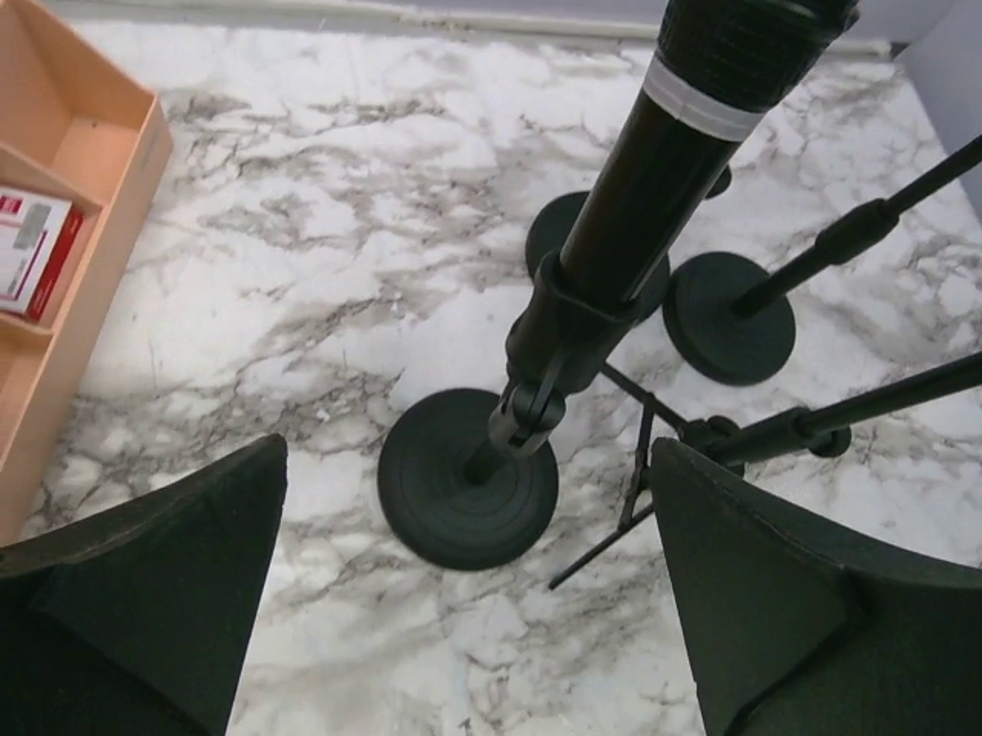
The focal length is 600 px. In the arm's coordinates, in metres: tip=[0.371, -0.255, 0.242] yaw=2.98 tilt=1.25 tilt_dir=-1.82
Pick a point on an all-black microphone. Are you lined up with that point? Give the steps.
All-black microphone: pixel (468, 479)
Spot straight below the gripper: (380, 541)
Error right in the image ≈ 0.048 m
Error up in the image ≈ 0.036 m
Image right, in the arm's axes = (cos(yaw), sin(yaw)) = (cos(2.98), sin(2.98)) = (-0.987, 0.161)
Image up, in the arm's axes = (-sin(yaw), cos(yaw)) = (-0.161, -0.987)
Move = error right × image right + error up × image up = 0.048 × (-0.987, 0.161) + 0.036 × (-0.161, -0.987) = (-0.053, -0.028) m
New position = tip + move = (0.371, -0.255) + (-0.053, -0.028) = (0.318, -0.283) m
Distance to move = √((-0.053)² + (-0.028)²) = 0.060 m
Lined up (within 0.02 m)? 0.060 ≥ 0.02, so no
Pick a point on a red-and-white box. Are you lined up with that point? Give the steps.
Red-and-white box: pixel (39, 226)
Spot straight below the gripper: (380, 541)
Error right in the image ≈ -0.198 m
Error up in the image ≈ 0.154 m
Image right, in the arm's axes = (cos(yaw), sin(yaw)) = (cos(2.98), sin(2.98)) = (-0.987, 0.161)
Image up, in the arm's axes = (-sin(yaw), cos(yaw)) = (-0.161, -0.987)
Move = error right × image right + error up × image up = -0.198 × (-0.987, 0.161) + 0.154 × (-0.161, -0.987) = (0.171, -0.184) m
New position = tip + move = (0.371, -0.255) + (0.171, -0.184) = (0.542, -0.439) m
Distance to move = √(0.171² + (-0.184)²) = 0.251 m
Lined up (within 0.02 m)? 0.251 ≥ 0.02, so no
